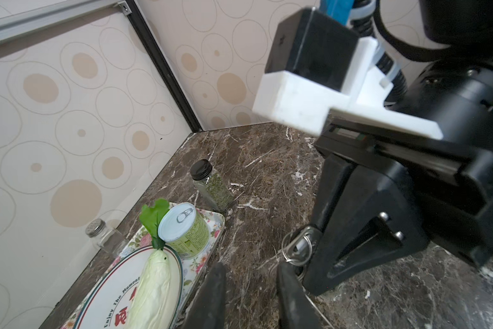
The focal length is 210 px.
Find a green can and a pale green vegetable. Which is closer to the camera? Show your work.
Green can: pixel (183, 226), depth ≈ 37.4 cm
Pale green vegetable: pixel (145, 312), depth ≈ 30.1 cm
Compare the depths: 30.1 < 37.4
Closer: pale green vegetable
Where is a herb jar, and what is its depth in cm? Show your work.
Position in the image: (208, 182)
Edges: (196, 162), (226, 208)
Size in pixels = √((226 − 196)² + (208 − 162)²) = 55 px
True size ≈ 11.1 cm
Depth = focal length × true size ÷ size in pixels = 210 × 11.1 ÷ 55 = 42.4 cm
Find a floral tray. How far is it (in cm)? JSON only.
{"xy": [193, 265], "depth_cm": 38.1}
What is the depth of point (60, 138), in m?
0.49
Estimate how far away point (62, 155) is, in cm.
48.9
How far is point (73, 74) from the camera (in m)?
0.51
